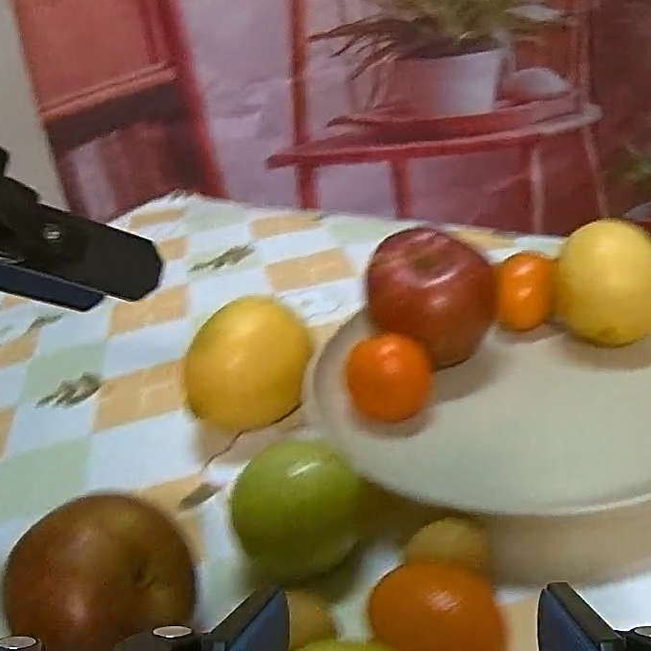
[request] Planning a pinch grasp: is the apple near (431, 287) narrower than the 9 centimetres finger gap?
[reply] Yes.
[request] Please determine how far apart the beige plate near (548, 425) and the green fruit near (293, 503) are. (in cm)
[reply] 12.0 centimetres.
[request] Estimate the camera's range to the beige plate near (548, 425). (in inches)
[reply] 11.5 inches.
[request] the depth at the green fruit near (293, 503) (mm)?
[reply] 223 millimetres.
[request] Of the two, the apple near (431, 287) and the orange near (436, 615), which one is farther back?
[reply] The apple.
